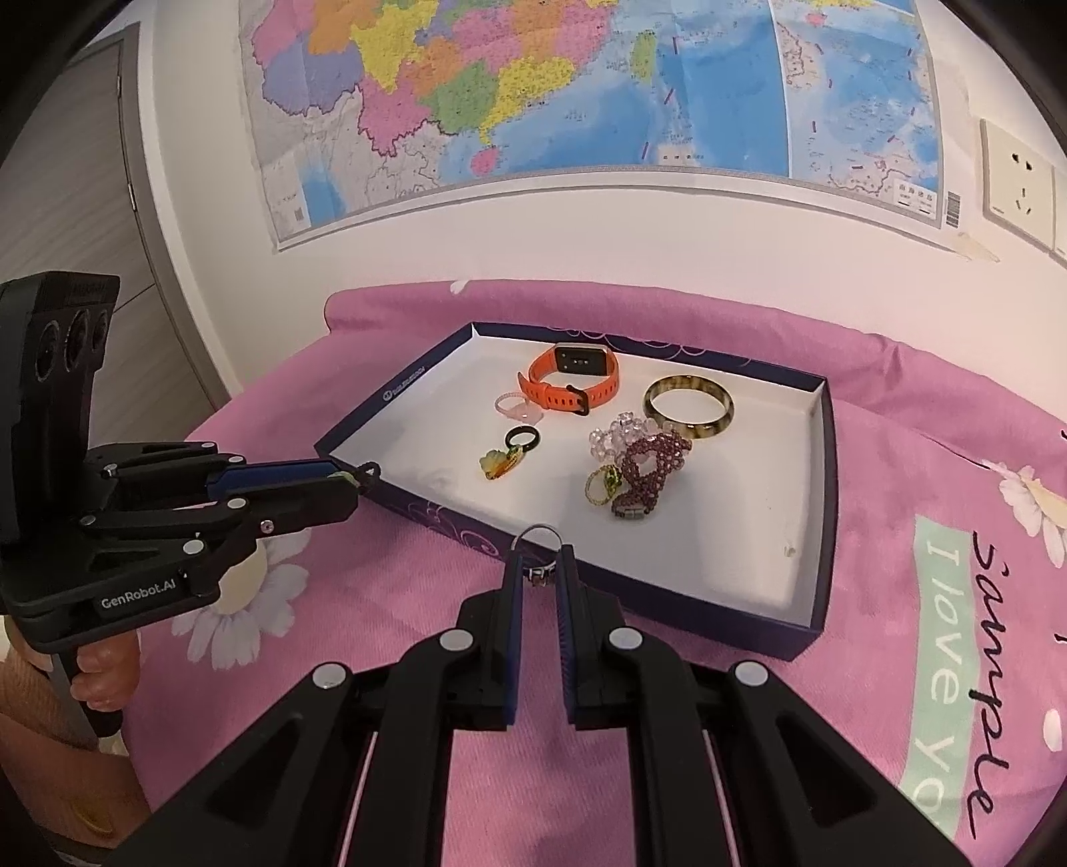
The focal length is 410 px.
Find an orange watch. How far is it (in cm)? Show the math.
Position in the image: (587, 359)
Opposite edges: (518, 379), (619, 379)
Span in pixels = 619 - 518 = 101 px
Real span ≈ 7.2 cm
Distance = focal length · real span / span in pixels = 410 · 7.2 / 101 = 29.2 cm
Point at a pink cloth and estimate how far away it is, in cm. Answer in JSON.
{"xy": [542, 793], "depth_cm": 11.5}
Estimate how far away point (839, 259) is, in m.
0.23
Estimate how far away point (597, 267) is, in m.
0.35
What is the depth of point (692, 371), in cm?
27.3
